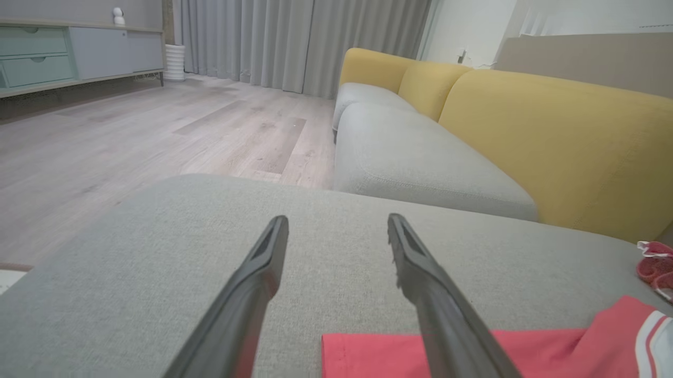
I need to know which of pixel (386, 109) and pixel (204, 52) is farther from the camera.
pixel (204, 52)
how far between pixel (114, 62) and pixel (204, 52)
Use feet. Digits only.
5.8
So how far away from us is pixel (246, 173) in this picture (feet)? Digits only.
4.2
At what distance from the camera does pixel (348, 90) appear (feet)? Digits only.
7.0
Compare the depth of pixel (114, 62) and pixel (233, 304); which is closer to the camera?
pixel (233, 304)
